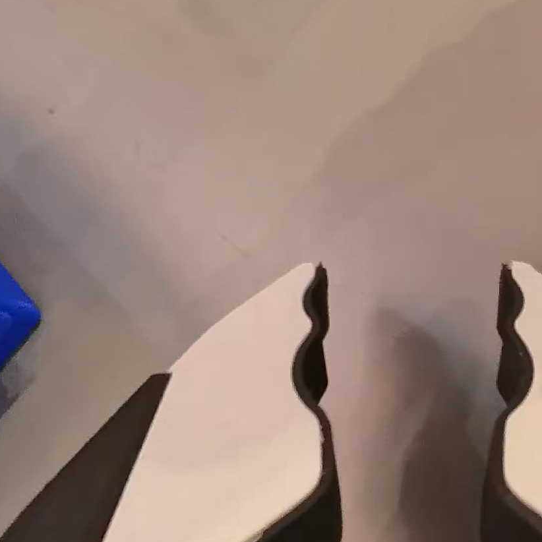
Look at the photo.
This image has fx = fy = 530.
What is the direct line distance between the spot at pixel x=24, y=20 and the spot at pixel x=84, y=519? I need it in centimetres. 25.4 cm
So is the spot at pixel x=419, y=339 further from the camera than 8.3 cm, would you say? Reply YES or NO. YES
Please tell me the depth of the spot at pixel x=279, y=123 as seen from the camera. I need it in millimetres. 196 mm
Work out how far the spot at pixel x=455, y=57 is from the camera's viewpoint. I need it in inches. 6.7 in
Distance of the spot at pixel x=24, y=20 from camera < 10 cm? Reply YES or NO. NO
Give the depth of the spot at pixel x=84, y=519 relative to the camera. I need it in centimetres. 7.4 cm
